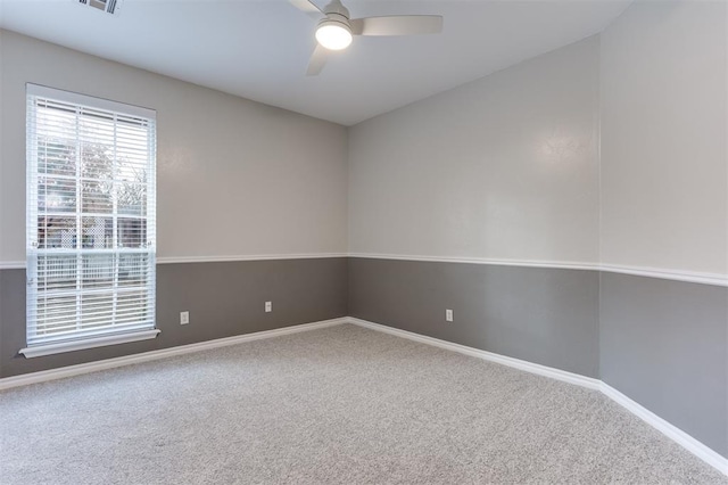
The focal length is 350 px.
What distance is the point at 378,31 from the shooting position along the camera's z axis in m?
2.07

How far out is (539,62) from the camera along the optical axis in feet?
9.53

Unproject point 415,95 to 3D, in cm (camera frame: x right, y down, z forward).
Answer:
(55, -158, 373)

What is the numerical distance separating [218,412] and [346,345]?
5.39 feet

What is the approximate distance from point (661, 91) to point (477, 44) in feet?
4.20

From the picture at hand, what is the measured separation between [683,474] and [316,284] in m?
3.57

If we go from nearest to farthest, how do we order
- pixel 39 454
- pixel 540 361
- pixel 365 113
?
pixel 39 454 < pixel 540 361 < pixel 365 113

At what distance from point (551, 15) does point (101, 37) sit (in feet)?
10.8

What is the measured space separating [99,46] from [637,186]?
411 cm

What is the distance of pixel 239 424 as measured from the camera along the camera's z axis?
2.12 metres

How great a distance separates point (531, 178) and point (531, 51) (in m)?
1.02

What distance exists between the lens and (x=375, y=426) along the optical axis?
2.10 metres

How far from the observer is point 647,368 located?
2.17 m

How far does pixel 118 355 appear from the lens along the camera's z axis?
309 cm

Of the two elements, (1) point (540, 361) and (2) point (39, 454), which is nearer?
(2) point (39, 454)

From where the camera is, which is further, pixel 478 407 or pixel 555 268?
pixel 555 268

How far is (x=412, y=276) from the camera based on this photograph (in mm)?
3994

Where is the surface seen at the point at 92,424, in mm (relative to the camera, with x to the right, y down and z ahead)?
(-1642, 1098, 2109)

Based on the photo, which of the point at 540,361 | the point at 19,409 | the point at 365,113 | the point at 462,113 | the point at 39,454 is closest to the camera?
the point at 39,454

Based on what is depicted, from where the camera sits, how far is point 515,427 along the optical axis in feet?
6.82

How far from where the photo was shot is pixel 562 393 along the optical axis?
2.54m

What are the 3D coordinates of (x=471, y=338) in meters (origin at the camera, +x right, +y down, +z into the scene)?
(1.05, 0.94, 3.42)
